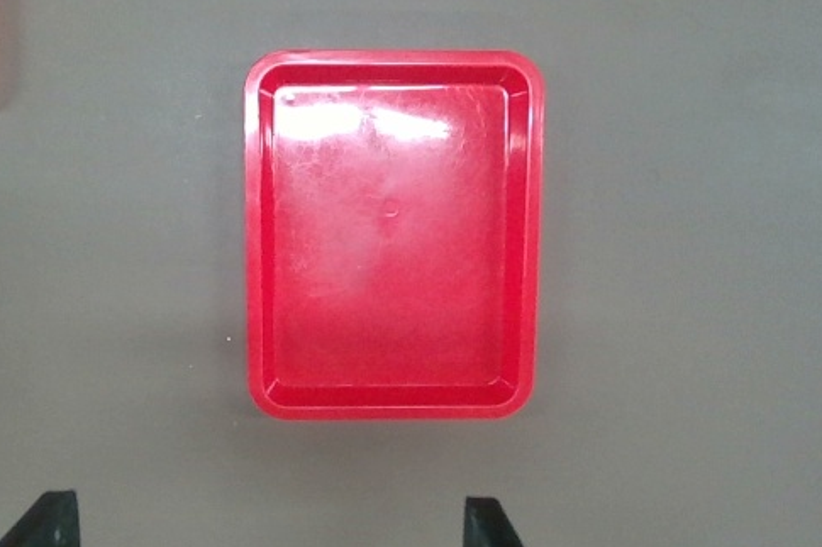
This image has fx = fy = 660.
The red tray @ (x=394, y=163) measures 26.1 cm across.
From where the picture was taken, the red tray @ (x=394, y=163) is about 61.1 cm away.
